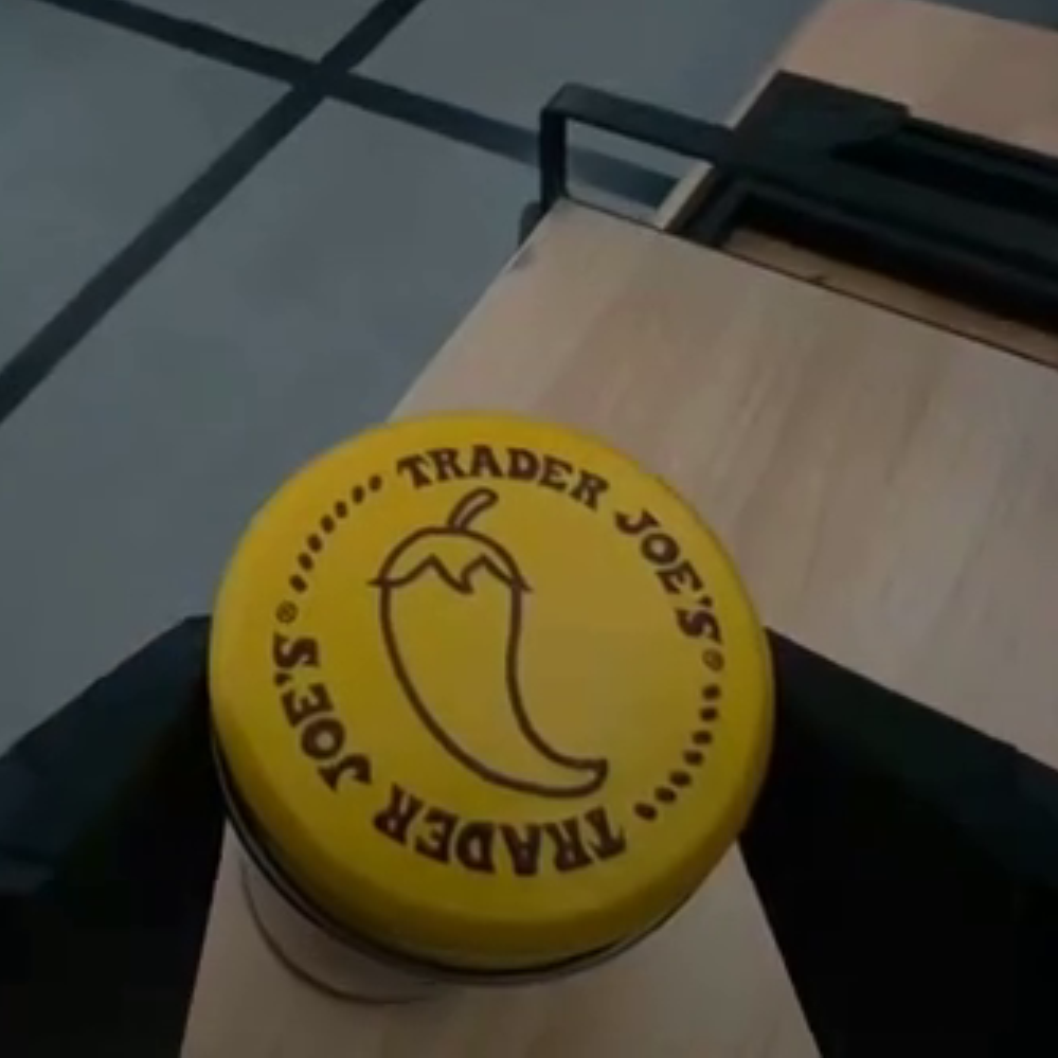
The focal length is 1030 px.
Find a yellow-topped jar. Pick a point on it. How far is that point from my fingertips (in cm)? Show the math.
Where the fingertips would meet: at (487, 675), depth ~ 11.0 cm
Yellow-topped jar: at (487, 691), depth ~ 7.8 cm
Ahead = object depth - fingertip depth = 7.8 - 11.0 = -3.2 cm
Right of the fingertips ~ -0.3 cm
Down from the fingertips ~ -0.4 cm
Total distance = sqrt(ahead**2 + right**2 + down**2) = sqrt((-3.2)**2 + (-0.3)**2 + (-0.4)**2) = 3.2 cm
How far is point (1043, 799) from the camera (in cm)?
6.8
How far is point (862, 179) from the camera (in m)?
0.411
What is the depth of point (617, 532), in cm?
8.5
